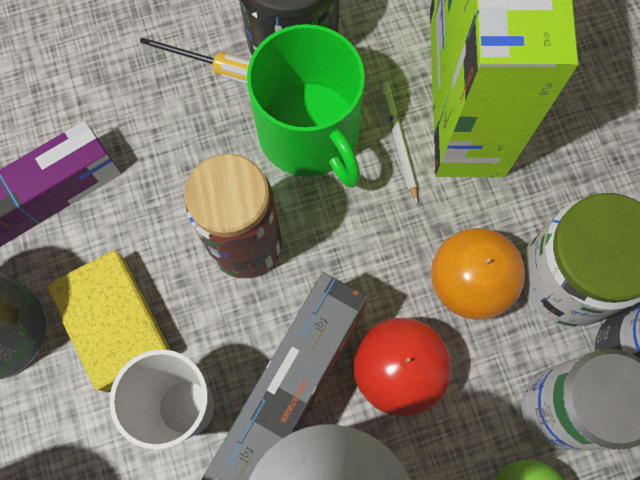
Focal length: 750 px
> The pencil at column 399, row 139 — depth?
0.671m.
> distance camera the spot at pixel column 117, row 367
0.592m.
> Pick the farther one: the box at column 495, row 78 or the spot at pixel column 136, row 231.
The spot at pixel column 136, row 231.
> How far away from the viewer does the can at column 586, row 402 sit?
0.497m.
